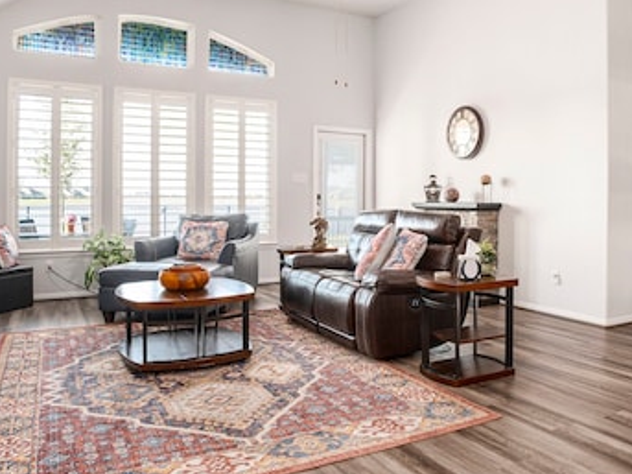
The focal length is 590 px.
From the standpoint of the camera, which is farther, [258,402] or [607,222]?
[607,222]

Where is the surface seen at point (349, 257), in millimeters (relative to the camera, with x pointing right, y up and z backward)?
(307, -173, -5265)

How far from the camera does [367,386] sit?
3596 millimetres

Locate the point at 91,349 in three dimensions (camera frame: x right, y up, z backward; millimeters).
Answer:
(-1659, -824, -4524)

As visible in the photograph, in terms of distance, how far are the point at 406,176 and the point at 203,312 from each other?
4.31m

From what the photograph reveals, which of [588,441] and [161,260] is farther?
[161,260]

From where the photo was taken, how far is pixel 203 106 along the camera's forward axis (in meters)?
7.22

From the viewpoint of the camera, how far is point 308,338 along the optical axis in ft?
15.7

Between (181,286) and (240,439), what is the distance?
1.46 metres

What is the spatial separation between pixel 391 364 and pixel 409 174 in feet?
13.3

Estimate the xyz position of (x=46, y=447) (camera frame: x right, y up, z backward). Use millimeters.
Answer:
(-1224, -954, -2827)

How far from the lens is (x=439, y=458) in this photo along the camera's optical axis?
262 cm

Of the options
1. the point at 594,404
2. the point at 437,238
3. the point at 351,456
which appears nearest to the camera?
the point at 351,456

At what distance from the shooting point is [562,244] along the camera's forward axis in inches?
218

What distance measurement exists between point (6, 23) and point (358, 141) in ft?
14.7

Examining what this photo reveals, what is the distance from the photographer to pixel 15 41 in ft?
20.9

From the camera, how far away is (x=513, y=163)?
19.9 ft

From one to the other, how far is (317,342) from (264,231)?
3.20 m

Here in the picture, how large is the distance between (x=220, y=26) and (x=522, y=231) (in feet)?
14.5

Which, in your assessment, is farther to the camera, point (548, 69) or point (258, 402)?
point (548, 69)

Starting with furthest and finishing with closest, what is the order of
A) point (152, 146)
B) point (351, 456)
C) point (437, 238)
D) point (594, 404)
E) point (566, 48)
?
point (152, 146) → point (566, 48) → point (437, 238) → point (594, 404) → point (351, 456)

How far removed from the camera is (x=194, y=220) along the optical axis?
6.22 meters

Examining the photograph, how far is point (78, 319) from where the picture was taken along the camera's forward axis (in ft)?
18.2
